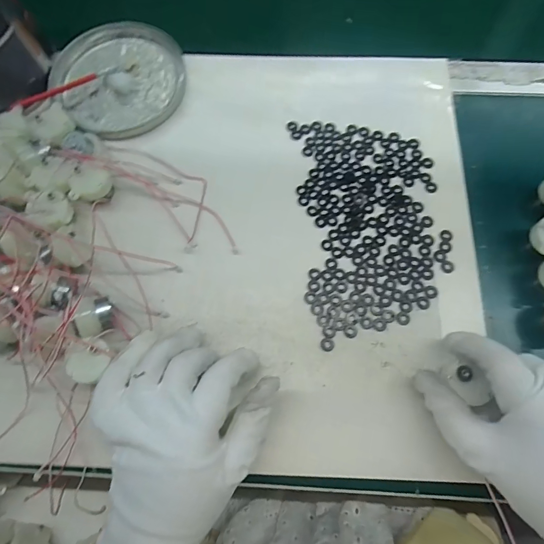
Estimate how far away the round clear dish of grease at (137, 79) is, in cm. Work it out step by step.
Edge pixels: (47, 81), (186, 80)
Real span ≈ 13.9 cm
Span in the image = √((186 - 47)² + (81 - 80)²) = 139 px
Focal length ≈ 360 px
Depth = focal length × real span / span in the image = 360 × 13.9 / 139 = 36.0 cm
